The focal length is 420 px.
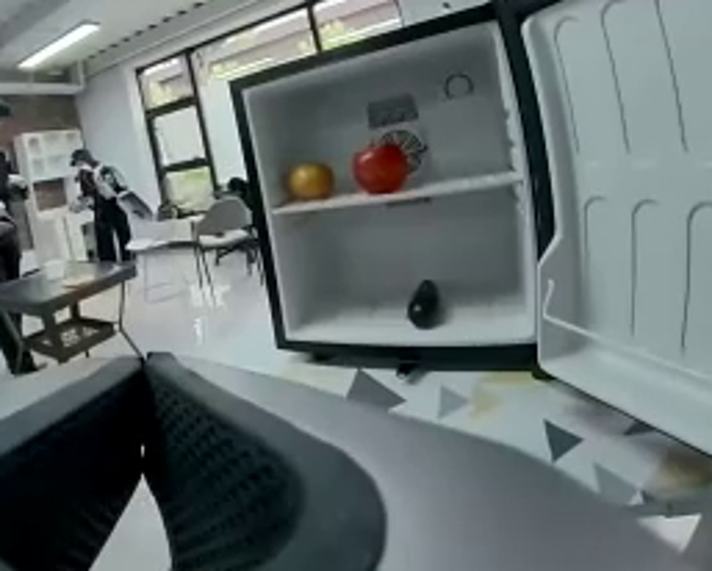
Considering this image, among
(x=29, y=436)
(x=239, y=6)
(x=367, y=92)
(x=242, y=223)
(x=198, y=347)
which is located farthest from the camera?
(x=239, y=6)

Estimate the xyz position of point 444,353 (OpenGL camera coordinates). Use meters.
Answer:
(0.127, -0.097, -0.673)

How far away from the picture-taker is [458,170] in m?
0.767

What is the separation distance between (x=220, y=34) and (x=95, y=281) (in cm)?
322.6

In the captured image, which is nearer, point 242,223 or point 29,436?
point 29,436

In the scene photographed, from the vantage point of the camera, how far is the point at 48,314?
146.3 centimetres

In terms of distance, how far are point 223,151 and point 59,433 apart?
432.0 centimetres

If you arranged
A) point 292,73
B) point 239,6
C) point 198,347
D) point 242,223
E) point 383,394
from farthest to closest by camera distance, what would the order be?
point 239,6
point 242,223
point 198,347
point 383,394
point 292,73

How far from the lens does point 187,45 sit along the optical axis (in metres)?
3.618

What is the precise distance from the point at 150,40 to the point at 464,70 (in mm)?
4208

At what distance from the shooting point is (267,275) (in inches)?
27.41

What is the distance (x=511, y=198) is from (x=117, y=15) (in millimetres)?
4059

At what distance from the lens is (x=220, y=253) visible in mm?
3832

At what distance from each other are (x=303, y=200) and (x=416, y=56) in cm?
28.0

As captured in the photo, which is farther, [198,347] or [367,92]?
[198,347]

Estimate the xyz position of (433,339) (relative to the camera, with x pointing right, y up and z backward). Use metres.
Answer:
(0.111, -0.077, -0.670)

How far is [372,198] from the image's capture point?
2.050ft

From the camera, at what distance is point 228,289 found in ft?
10.690

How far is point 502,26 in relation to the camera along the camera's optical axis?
46.0cm

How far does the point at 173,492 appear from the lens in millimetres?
101

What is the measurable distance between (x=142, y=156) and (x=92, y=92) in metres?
1.017

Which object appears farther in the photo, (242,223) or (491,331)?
(242,223)

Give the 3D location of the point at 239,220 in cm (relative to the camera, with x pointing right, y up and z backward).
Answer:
(-85.3, 47.4, -314.3)
